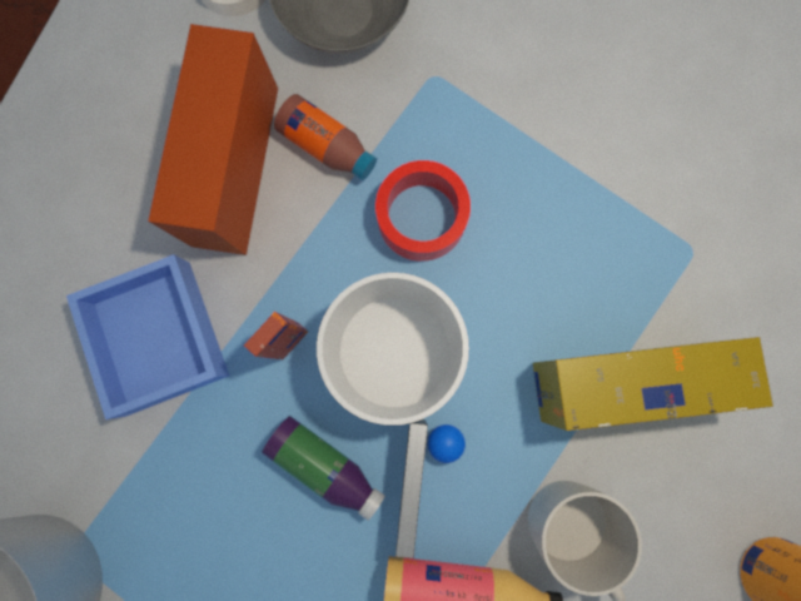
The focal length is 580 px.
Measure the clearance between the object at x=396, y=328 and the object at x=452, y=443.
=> 2.6cm
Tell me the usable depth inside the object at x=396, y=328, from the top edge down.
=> 10.1cm
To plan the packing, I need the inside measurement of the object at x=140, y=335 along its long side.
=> 12.0cm
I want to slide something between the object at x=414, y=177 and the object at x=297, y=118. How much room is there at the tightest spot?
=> 2.6cm
